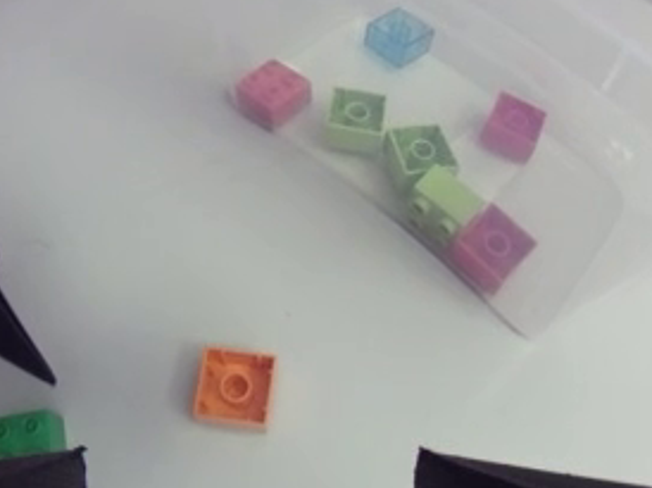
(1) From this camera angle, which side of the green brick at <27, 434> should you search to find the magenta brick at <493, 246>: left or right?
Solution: right
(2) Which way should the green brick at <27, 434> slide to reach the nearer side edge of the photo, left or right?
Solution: left
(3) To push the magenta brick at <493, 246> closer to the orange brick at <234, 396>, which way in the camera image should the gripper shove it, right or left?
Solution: left
